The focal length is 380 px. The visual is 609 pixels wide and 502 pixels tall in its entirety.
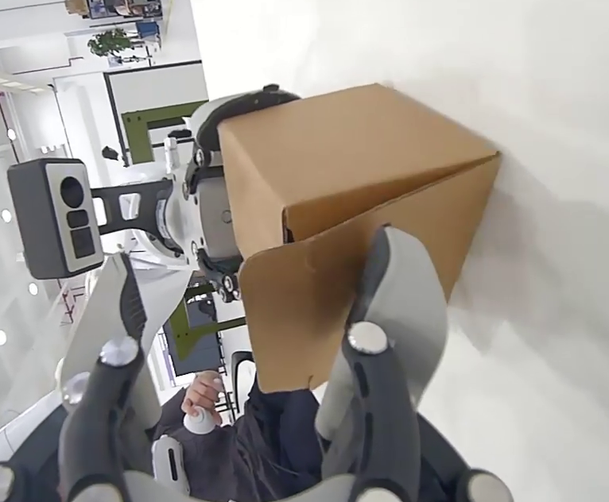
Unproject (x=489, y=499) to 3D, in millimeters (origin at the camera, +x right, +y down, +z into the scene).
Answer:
(34, 46, 71)

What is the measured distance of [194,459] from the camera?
85.0 centimetres

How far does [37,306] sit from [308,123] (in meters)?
6.610

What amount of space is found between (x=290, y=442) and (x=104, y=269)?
0.778m

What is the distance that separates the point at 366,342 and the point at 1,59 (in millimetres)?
6524

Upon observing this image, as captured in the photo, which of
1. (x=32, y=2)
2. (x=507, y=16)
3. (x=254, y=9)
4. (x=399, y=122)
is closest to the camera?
(x=507, y=16)

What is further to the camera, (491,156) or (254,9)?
(254,9)

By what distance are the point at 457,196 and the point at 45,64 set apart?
20.709 ft

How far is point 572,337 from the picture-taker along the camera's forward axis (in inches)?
4.82

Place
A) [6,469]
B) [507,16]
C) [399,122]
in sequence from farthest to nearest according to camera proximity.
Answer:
[399,122] > [507,16] > [6,469]

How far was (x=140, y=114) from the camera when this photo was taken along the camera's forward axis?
0.828m

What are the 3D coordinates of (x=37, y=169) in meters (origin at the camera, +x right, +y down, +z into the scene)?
(-0.142, -0.044, 0.183)

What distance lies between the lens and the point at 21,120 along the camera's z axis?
504.7 cm

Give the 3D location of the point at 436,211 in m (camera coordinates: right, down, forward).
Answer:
(0.044, -0.014, 0.131)

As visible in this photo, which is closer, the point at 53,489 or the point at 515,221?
the point at 53,489

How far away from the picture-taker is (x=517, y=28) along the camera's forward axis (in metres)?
0.113

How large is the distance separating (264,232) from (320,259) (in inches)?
1.38

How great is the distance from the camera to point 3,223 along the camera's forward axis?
4.784 m

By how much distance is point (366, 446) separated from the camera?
69 mm

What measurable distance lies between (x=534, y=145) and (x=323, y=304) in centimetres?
8.0

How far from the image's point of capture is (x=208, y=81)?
54.9 centimetres

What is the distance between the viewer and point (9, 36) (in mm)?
3635
